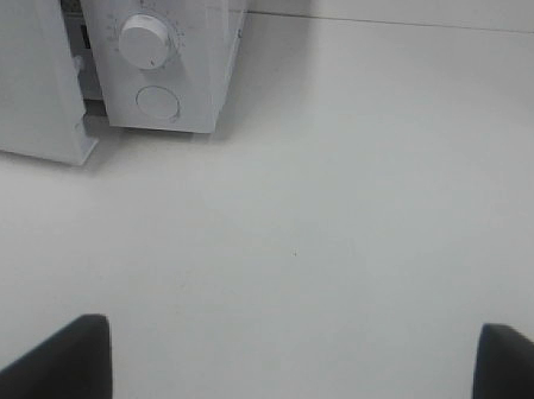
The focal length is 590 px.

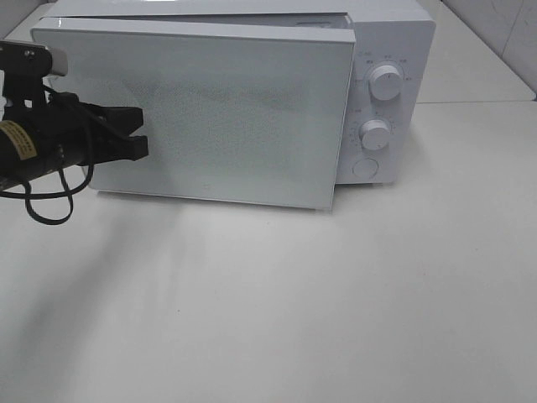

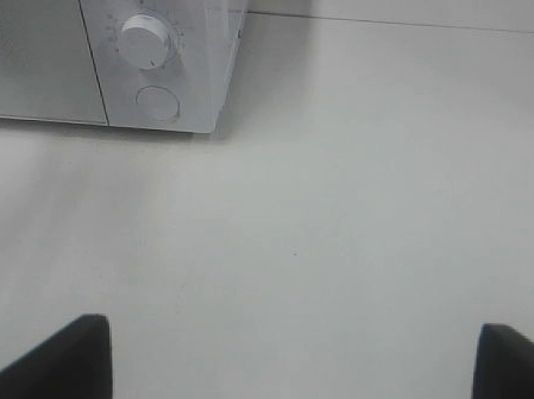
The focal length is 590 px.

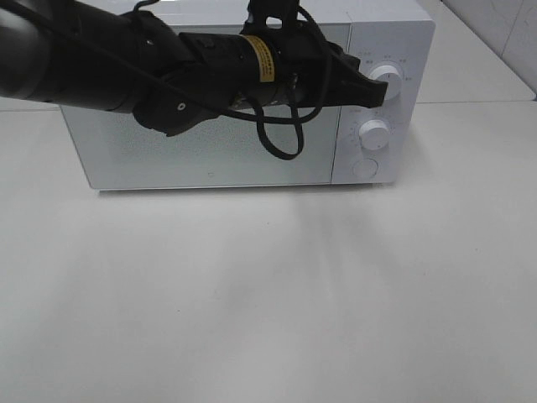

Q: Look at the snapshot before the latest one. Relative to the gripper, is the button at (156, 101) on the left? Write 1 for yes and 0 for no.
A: 1
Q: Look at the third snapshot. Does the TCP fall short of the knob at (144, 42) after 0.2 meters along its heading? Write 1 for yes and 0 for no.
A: 1
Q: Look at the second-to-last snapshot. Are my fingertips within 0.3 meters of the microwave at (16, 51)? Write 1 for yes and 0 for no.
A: 0
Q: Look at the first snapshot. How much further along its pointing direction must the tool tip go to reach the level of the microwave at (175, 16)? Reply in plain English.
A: Projected onto the approach axis, the distance from the fingertips to the microwave at (175, 16) comes to 0.361 meters.
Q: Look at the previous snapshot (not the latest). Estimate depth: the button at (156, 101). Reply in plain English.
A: The camera depth at the button at (156, 101) is 0.496 meters.
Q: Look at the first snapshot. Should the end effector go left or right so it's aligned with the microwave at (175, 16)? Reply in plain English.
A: Relative to the end effector, the microwave at (175, 16) falls on the left.
